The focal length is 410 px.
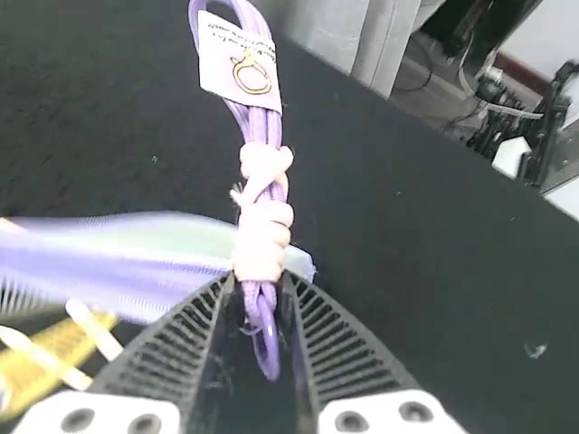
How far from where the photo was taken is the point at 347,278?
37.1cm

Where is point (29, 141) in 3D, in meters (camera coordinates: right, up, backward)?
(-0.221, 0.062, -0.358)

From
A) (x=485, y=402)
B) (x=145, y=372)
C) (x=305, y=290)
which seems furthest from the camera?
(x=485, y=402)

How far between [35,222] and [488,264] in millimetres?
409

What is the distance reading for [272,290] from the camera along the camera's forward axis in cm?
12.9

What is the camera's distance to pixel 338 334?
0.100 meters

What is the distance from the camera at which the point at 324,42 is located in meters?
0.665

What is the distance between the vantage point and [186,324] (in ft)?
0.337

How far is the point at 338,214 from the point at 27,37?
34.4cm

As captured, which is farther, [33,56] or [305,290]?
[33,56]

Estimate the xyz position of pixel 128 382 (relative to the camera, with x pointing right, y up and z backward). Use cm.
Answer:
(-3.1, -3.4, -8.3)

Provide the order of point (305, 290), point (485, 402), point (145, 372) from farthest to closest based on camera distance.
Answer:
point (485, 402), point (305, 290), point (145, 372)

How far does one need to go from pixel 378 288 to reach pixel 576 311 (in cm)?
20.6

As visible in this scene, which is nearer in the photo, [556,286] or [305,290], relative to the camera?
[305,290]

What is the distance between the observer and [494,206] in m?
0.431

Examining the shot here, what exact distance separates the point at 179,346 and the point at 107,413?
0.98 inches

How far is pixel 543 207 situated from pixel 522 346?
0.511ft

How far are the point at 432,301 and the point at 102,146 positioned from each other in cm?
33.1

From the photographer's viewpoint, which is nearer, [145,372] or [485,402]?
[145,372]

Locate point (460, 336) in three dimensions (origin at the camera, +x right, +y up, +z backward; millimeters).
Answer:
(159, -111, -371)

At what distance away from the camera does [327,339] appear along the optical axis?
0.099 metres

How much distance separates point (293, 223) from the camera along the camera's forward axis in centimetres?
38.0

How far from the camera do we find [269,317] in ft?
0.415
